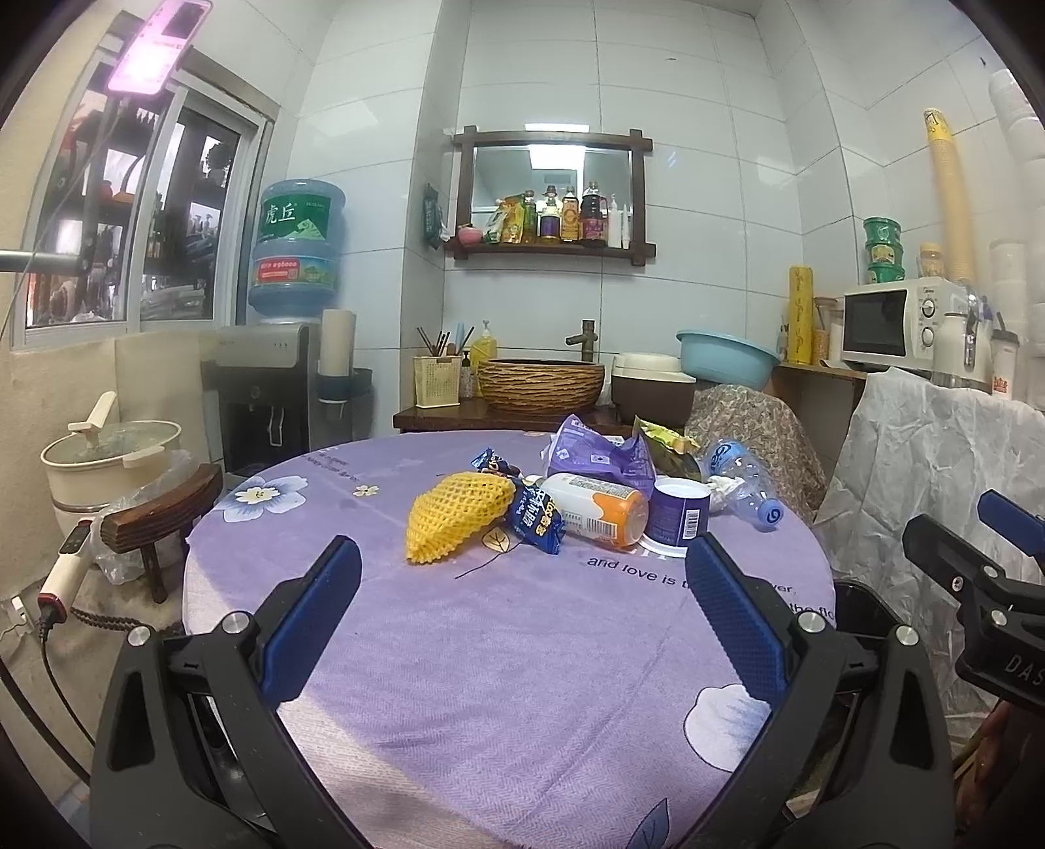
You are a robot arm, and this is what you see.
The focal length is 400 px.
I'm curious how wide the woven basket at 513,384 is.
About 5.4 inches.
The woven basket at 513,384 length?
About 13.4 inches.
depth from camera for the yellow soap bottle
About 55.2 inches.
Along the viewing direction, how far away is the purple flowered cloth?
About 7.6 inches.
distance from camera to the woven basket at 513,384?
About 42.2 inches.
